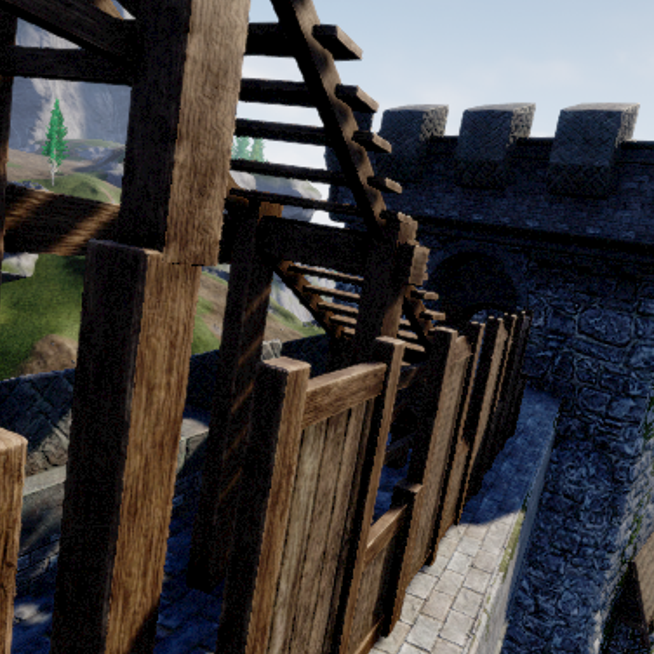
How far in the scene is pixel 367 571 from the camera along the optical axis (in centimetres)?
332

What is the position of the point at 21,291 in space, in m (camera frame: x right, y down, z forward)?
(-23.56, -2.67, 46.50)

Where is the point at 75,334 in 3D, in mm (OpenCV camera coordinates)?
(-18386, 693, 43644)

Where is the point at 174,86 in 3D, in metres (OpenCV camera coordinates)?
(-0.56, -0.90, 2.20)

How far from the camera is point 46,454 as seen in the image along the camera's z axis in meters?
5.62

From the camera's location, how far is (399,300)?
15.5ft

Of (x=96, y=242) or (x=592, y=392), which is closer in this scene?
(x=96, y=242)

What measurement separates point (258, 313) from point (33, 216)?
89.1 inches

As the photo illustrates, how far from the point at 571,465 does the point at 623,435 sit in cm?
138

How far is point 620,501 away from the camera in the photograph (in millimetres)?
12290

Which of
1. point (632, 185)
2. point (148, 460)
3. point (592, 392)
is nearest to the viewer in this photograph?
point (148, 460)

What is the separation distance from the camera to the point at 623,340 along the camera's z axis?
1216 cm

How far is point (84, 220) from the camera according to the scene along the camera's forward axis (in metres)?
3.93

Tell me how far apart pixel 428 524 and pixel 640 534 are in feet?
48.7

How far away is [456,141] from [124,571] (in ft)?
46.6

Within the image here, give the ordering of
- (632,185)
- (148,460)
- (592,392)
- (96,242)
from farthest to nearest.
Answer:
(592,392)
(632,185)
(148,460)
(96,242)

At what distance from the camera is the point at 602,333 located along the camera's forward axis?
1247cm

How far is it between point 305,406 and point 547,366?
12.6 meters

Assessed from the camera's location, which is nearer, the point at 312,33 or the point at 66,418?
the point at 312,33

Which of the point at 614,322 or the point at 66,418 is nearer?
the point at 66,418

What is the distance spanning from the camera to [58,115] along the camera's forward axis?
2890 inches

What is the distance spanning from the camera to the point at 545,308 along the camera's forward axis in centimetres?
1340

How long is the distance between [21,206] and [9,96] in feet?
2.07
